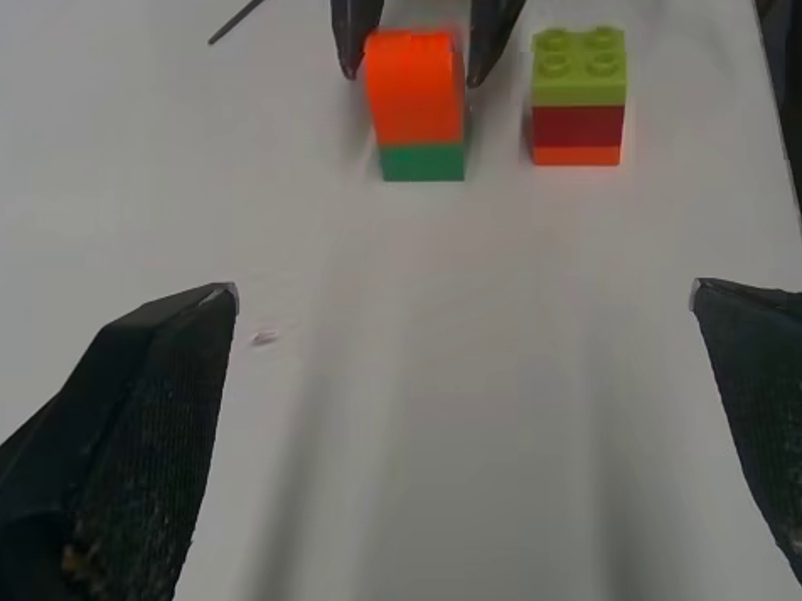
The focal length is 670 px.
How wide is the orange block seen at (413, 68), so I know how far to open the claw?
about 0.033 metres

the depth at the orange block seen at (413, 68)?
about 0.225 metres

